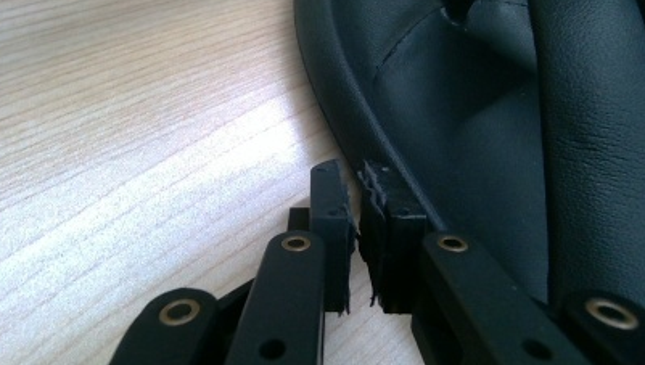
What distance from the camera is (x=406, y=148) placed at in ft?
0.342

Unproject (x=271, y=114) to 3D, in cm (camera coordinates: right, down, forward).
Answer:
(-1.8, -2.3, 12.0)

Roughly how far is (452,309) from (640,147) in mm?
61

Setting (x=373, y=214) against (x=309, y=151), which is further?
(x=309, y=151)

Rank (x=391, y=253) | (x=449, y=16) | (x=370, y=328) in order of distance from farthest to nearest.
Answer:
(x=449, y=16) > (x=370, y=328) > (x=391, y=253)

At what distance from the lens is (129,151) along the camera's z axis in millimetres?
103

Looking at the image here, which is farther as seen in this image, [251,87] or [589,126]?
[251,87]

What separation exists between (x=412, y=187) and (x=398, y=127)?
2.3 centimetres

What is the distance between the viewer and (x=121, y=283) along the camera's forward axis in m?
0.093

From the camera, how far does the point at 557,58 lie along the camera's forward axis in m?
0.086

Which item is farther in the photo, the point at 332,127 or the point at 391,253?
the point at 332,127

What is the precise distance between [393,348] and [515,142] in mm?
91

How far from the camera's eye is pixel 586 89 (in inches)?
3.23

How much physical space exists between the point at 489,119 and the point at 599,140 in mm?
55

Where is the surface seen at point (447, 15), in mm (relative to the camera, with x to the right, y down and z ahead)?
(49, -66, 137)

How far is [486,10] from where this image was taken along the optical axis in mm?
151

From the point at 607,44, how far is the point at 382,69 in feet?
0.185

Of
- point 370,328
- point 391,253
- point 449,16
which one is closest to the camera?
point 391,253

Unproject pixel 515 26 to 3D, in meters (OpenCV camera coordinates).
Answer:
(0.088, -0.071, 0.161)

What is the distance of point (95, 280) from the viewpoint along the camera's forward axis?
0.300 feet

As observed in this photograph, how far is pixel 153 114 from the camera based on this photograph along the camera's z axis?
108 mm

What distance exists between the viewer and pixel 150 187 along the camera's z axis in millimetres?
102

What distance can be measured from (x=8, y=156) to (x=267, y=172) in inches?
2.79
